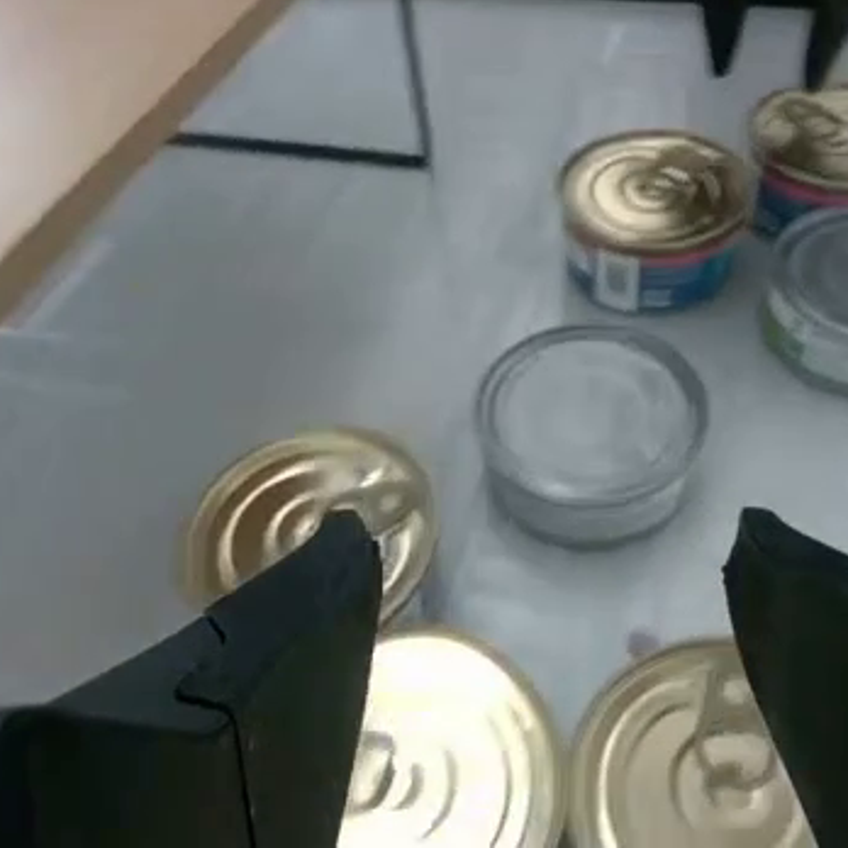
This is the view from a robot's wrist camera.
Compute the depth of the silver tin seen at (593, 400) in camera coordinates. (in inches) Around 11.7 in.
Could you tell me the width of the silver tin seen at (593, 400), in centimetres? Around 8.0 cm.
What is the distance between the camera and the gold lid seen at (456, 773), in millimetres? Around 209 mm.
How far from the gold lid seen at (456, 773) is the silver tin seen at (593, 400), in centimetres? Around 14.3 cm.
